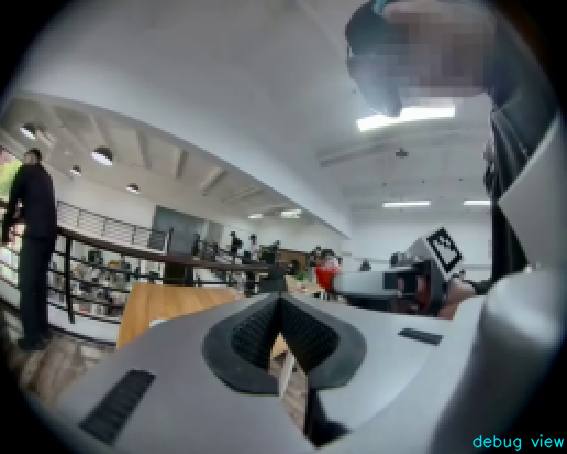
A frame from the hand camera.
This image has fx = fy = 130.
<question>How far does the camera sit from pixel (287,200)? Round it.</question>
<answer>By my estimate, pixel (287,200) is 2.0m from the camera.</answer>
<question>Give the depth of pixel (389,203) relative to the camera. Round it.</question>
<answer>Measured from the camera, pixel (389,203) is 2.5m away.</answer>
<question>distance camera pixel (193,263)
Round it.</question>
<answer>From the viewpoint of this photo, pixel (193,263) is 1.1m away.</answer>
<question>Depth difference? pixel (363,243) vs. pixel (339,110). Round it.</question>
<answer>Pixel (363,243) is farther from the camera than pixel (339,110) by 2.2m.</answer>
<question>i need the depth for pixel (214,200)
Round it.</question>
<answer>By my estimate, pixel (214,200) is 5.7m from the camera.</answer>
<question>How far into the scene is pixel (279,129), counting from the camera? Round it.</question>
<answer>From the lens, pixel (279,129) is about 1.8m away.</answer>
